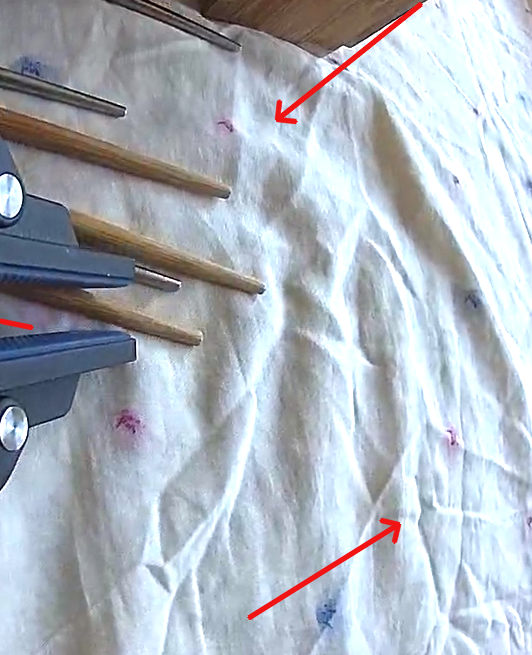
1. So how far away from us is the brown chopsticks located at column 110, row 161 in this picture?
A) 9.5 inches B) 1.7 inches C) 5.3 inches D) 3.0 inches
C
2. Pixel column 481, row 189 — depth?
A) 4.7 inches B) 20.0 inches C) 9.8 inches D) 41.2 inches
C
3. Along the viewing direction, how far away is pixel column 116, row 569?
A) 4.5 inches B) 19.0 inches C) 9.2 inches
A
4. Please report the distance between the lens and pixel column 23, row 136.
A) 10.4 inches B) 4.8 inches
B
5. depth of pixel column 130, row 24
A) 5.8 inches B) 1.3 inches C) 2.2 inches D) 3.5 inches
A
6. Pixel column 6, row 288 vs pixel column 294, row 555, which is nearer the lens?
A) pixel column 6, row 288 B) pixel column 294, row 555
A
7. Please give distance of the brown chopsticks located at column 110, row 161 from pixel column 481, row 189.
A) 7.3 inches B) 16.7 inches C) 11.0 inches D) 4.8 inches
A
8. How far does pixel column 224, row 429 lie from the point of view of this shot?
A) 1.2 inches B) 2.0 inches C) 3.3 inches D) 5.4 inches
D
